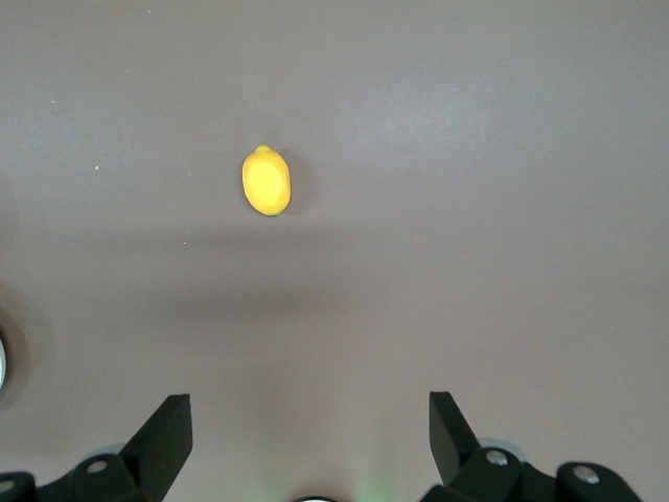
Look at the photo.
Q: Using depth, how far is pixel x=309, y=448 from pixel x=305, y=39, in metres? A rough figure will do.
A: Approximately 0.61 metres
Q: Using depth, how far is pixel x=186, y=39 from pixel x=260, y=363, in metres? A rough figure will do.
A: Approximately 0.47 metres
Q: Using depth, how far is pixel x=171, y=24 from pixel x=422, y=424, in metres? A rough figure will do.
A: Approximately 0.68 metres
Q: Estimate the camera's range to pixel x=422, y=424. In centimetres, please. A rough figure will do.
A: Approximately 63 centimetres
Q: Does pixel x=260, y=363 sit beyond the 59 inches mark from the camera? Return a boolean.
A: False
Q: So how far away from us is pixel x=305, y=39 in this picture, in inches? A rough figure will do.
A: Approximately 21 inches
